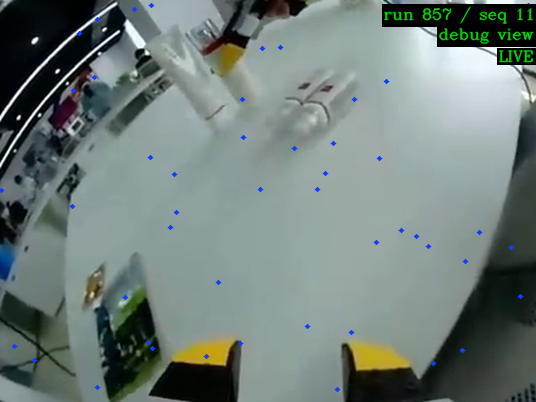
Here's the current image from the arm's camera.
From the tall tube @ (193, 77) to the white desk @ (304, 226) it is 263 mm.
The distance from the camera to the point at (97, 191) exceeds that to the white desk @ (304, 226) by 393 mm.
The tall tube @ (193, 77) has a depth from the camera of 317 mm.
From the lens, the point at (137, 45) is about 4035 mm away.
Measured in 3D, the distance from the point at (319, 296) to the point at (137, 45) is 5806 mm.
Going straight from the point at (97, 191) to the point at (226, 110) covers 475 mm.
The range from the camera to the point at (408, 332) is 117 mm.
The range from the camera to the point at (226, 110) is 375 mm.
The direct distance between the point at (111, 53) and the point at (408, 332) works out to 6281 mm.
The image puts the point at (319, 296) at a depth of 159 mm.
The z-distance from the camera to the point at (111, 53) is 4099 mm.
